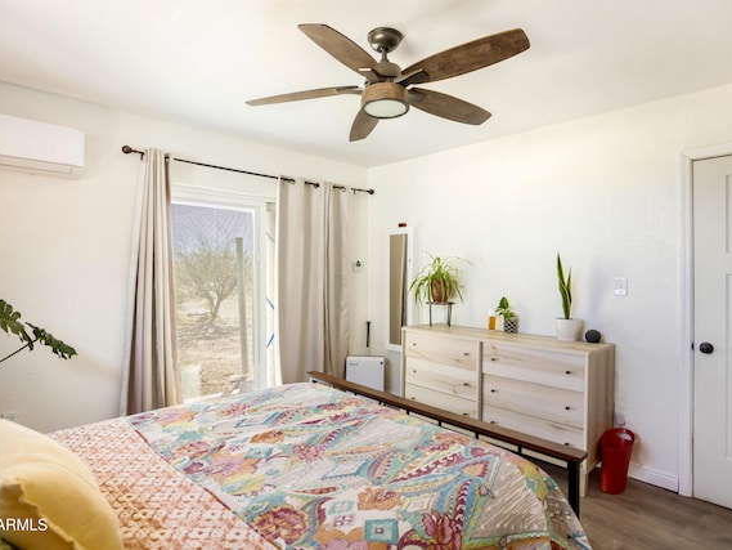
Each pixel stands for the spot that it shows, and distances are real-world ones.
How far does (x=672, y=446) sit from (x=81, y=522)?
3.07 m

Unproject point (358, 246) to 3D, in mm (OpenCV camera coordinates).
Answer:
(-82, -300, 4360)

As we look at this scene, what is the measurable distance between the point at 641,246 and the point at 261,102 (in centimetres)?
250

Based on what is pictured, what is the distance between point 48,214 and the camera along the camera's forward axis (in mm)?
2599

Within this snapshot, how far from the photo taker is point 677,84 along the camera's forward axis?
2.37 m

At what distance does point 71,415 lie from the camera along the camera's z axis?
2.67 meters

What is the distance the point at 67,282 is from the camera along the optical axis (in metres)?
2.67

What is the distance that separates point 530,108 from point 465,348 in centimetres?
173

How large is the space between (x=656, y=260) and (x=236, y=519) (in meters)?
2.78

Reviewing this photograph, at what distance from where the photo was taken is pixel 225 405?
2022 millimetres

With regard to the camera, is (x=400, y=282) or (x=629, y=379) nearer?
(x=629, y=379)

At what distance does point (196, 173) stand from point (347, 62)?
78.3 inches

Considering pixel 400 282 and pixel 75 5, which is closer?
pixel 75 5

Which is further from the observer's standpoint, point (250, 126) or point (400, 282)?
point (400, 282)

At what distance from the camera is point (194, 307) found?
10.8 ft

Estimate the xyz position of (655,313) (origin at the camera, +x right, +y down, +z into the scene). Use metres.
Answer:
(1.85, 0.25, 2.62)

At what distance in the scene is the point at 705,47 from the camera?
1.98 m

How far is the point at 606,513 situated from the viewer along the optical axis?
7.59 ft

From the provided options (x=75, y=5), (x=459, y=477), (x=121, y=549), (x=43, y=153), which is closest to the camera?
(x=121, y=549)

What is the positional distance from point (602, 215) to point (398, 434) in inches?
86.3

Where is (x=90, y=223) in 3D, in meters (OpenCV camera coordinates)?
(-1.85, -0.34, 2.76)

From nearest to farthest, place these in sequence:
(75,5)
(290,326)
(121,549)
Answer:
(121,549)
(75,5)
(290,326)

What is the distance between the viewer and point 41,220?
258cm
